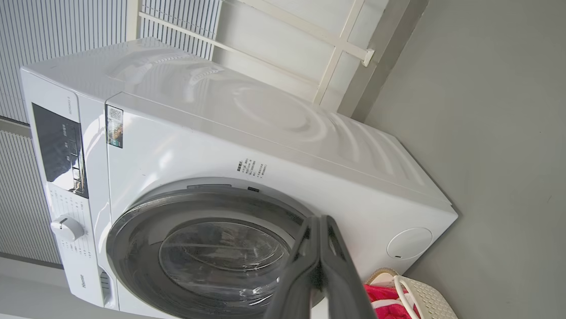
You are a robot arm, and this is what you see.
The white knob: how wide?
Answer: 5.2 centimeters
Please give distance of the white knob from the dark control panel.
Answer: approx 17.9 centimeters
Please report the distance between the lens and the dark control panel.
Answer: The camera is 40.4 centimeters from the dark control panel.
